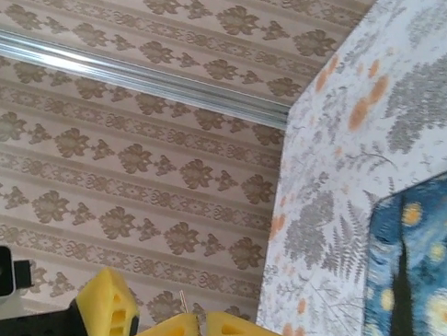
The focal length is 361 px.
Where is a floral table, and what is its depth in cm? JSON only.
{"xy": [361, 128], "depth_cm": 42.1}
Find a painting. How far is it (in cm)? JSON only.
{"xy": [439, 295], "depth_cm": 15.7}
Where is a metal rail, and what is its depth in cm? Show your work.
Pixel: (84, 60)
Edges: (89, 77), (96, 54)
Size in pixels = sqrt((96 - 89)^2 + (77 - 54)^2) = 24 px
Actual size: about 5.1 cm
Distance from the camera = focal length * actual size / size in pixels = 361 * 5.1 / 24 = 76.7 cm
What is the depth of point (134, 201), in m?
0.747
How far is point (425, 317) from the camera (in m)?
0.162
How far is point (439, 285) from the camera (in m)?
0.159
